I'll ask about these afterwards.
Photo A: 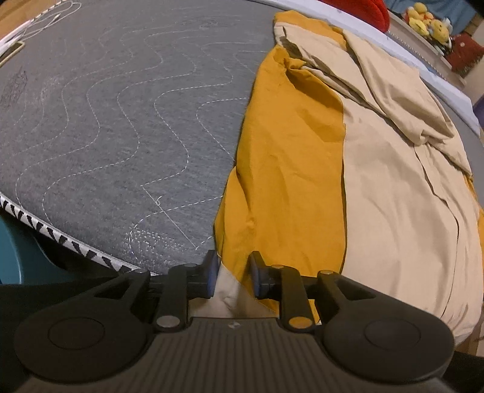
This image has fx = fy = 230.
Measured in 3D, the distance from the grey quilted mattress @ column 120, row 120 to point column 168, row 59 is 16 centimetres.
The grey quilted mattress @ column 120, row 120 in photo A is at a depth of 22 centimetres.
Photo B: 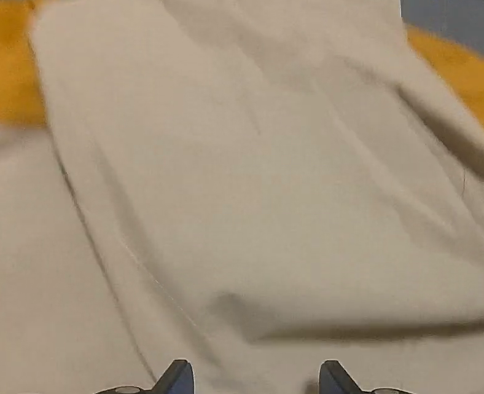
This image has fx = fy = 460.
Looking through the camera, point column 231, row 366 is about 17 centimetres away.
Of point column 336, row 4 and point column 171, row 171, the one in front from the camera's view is point column 171, row 171.
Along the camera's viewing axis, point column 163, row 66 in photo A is 28 centimetres out.
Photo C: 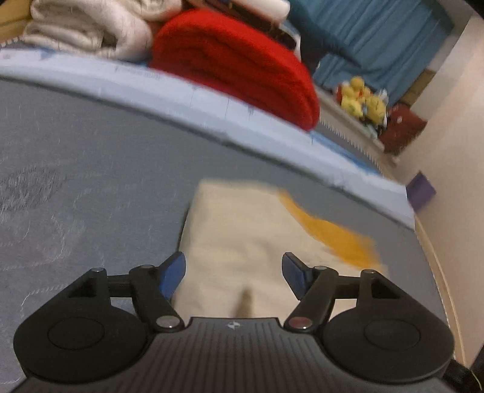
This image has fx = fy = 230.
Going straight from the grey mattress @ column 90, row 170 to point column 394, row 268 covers 77 centimetres.
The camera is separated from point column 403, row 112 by 122 centimetres.
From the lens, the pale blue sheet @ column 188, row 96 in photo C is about 50 centimetres away.
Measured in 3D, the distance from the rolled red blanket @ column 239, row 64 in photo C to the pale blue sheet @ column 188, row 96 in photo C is 18 centimetres.
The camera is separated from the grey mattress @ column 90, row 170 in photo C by 28 centimetres.
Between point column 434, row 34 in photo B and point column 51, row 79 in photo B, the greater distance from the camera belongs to point column 434, row 34 in photo B.
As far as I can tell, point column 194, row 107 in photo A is 25 centimetres from the camera.
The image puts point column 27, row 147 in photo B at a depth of 22 centimetres.
